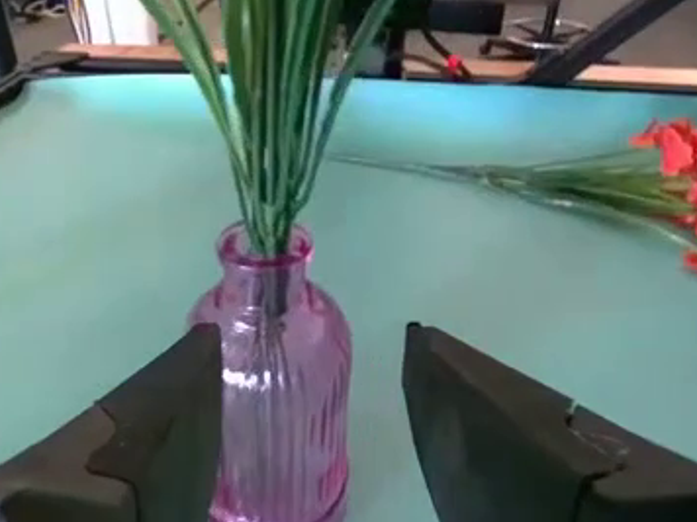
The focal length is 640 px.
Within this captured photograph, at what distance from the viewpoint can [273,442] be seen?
21.2cm

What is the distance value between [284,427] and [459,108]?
0.436 m

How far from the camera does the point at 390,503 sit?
27.1 cm

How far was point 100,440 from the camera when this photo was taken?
0.206 ft

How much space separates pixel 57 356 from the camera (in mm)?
321

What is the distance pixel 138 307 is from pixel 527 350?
0.217 m

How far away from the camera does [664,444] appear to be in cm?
30.9

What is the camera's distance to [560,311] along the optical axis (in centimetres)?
38.1

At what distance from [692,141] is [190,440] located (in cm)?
44.4

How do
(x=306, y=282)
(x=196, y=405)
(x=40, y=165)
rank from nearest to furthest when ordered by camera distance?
1. (x=196, y=405)
2. (x=306, y=282)
3. (x=40, y=165)

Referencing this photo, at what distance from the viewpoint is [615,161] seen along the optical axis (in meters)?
0.482

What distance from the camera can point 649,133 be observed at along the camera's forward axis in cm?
48.2

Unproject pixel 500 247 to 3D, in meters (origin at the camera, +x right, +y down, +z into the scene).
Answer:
(0.096, -0.009, 0.430)

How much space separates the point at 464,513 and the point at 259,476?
0.150m

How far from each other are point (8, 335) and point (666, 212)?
0.428m

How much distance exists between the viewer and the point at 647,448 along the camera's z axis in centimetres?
7.0

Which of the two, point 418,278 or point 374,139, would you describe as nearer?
point 418,278

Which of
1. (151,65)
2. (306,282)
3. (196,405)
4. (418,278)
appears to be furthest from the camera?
(151,65)

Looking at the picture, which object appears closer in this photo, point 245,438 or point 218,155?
point 245,438

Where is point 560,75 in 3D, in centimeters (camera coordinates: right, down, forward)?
(18.5, -16.5, 58.6)

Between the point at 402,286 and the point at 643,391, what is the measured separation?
0.134 m

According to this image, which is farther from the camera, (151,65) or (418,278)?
(151,65)

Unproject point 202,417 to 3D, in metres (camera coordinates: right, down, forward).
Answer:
(-0.019, 0.021, 0.083)
